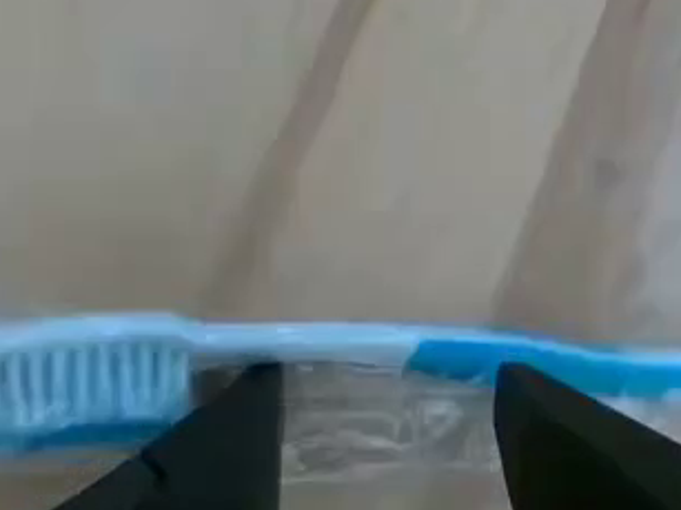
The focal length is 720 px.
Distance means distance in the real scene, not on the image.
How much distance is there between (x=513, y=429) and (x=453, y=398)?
0.082 feet

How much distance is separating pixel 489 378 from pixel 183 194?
0.188ft

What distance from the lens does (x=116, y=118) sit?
10.7cm

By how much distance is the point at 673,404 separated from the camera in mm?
139

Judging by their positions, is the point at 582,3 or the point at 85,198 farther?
the point at 582,3

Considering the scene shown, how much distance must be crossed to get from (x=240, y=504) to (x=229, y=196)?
52 mm

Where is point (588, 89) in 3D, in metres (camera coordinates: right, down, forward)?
(0.048, -0.032, 0.140)

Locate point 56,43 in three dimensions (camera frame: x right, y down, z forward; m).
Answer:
(-0.042, -0.031, 0.104)

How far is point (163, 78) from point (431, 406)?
0.069 meters

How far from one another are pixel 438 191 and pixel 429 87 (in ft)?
0.060

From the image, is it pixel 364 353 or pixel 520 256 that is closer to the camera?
pixel 364 353

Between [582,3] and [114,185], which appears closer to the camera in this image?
[114,185]

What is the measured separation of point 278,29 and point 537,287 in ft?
0.213

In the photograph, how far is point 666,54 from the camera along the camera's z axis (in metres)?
0.148

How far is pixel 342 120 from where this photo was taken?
0.394 feet

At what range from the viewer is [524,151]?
133mm

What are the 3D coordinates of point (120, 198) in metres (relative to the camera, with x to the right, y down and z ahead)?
(-0.033, -0.008, 0.106)

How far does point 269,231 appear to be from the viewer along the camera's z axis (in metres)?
0.115

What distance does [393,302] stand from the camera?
122mm

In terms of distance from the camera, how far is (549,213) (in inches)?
5.31

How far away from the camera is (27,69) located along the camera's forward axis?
0.335 ft
